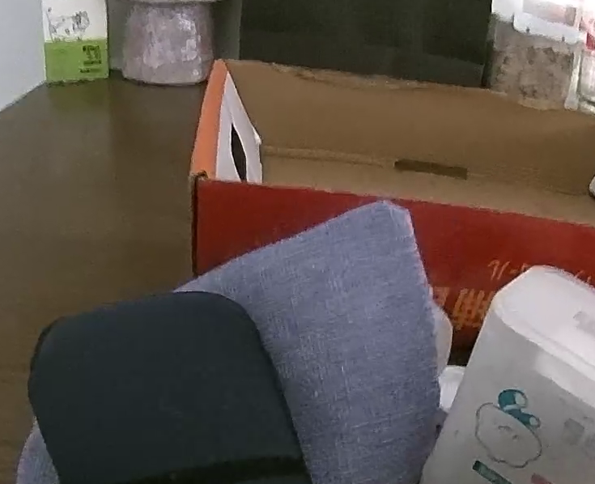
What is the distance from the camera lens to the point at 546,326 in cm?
14.3

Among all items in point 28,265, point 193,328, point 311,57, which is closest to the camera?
point 193,328

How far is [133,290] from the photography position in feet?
0.93

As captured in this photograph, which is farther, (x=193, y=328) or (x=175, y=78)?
(x=175, y=78)

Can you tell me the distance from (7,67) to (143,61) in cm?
24.3

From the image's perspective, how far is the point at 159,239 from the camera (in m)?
0.33

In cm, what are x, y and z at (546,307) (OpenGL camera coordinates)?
(6.6, -1.5, -15.0)

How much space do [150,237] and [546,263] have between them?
206mm

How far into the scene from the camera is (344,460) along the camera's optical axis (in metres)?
0.18

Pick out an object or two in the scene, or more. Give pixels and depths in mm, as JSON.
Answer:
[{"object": "white plastic wipes tub", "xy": [565, 422], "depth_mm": 134}, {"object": "dark blue soft case", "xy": [159, 422], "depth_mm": 141}, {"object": "grey-blue pouch", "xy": [354, 359], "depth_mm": 184}, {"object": "open red cardboard box", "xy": [490, 261], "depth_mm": 238}]

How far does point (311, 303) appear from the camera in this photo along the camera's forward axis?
19.4cm

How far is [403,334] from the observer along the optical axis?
182mm

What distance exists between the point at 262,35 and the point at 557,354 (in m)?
0.54

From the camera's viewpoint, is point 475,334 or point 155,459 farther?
point 475,334

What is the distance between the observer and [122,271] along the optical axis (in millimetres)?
295

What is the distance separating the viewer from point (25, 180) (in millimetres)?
391

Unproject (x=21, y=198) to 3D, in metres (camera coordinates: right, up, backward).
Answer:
(-0.177, 0.033, -0.364)
